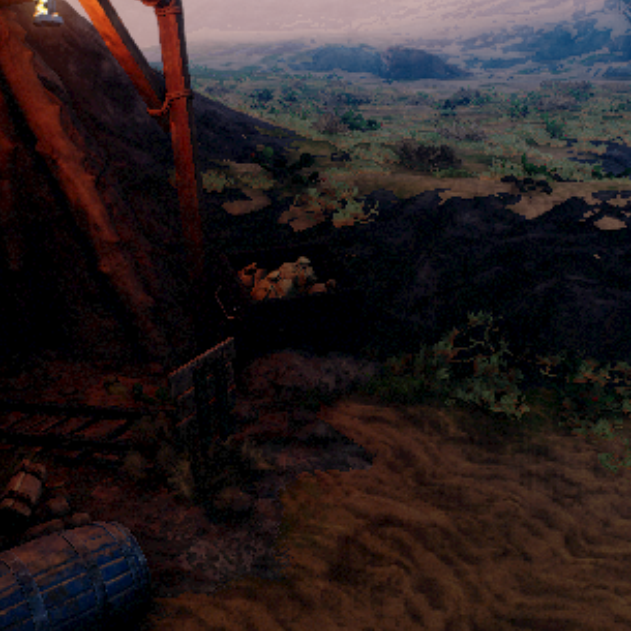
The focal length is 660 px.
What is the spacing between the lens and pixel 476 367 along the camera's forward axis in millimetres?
8136

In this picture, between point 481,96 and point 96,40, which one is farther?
point 481,96

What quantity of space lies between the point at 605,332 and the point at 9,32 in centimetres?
814

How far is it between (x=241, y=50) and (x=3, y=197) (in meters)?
65.0

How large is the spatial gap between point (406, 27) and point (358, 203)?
77362 mm

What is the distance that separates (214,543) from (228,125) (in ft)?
33.4

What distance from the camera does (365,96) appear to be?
37.1m

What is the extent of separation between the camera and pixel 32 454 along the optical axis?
5132 millimetres

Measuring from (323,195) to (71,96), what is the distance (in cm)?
403

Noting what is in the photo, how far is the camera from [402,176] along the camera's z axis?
11.8 m

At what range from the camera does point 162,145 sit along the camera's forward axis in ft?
35.6

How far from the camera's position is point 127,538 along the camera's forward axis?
3.84m

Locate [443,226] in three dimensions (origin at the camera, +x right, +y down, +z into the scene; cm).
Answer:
(175, -125, 945)

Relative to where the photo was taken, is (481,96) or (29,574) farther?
(481,96)

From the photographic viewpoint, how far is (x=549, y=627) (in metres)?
4.13

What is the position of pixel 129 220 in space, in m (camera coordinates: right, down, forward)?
(-2.47, -1.26, 8.54)

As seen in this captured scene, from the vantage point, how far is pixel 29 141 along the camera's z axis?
829cm

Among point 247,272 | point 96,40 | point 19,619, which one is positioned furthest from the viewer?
point 96,40

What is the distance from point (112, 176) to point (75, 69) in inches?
92.4

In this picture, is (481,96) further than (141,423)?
Yes

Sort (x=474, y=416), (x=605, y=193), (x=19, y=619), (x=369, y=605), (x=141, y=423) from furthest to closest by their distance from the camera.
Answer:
(x=605, y=193) → (x=474, y=416) → (x=141, y=423) → (x=369, y=605) → (x=19, y=619)

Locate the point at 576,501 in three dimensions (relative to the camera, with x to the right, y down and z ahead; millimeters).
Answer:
(2105, 1521, 5587)

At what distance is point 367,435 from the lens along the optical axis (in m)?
6.73
